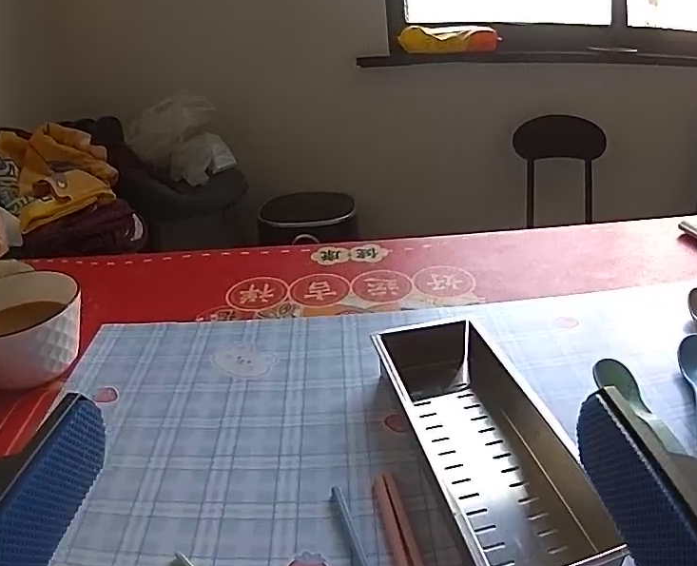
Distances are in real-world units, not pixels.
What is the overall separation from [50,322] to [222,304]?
0.219 metres

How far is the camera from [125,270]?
76.3 centimetres

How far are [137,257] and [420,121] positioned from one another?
886 millimetres

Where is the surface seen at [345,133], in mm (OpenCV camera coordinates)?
(-7, -376, 1448)

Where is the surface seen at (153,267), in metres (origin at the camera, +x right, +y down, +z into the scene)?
(-0.264, -0.018, 0.765)

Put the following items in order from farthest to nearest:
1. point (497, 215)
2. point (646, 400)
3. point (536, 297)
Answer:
point (497, 215)
point (536, 297)
point (646, 400)

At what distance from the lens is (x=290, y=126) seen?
1436 mm

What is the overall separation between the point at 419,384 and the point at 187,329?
0.260 m

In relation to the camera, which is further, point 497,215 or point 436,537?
point 497,215

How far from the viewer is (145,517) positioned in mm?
370

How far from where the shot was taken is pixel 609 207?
1.553m

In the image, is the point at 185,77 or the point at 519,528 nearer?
the point at 519,528

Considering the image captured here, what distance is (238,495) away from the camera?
0.393 meters

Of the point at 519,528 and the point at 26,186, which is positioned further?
the point at 26,186

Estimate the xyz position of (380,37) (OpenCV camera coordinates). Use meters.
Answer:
(0.083, -0.605, 1.362)

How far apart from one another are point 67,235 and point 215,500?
2.177 feet

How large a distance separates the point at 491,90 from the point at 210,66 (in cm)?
72.0

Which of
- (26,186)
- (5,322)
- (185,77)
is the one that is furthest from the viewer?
(185,77)

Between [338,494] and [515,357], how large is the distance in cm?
22.9

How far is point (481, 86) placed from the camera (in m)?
1.412

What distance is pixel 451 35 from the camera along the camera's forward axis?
53.24 inches

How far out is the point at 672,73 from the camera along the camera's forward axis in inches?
55.42

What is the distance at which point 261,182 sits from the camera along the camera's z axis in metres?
1.487
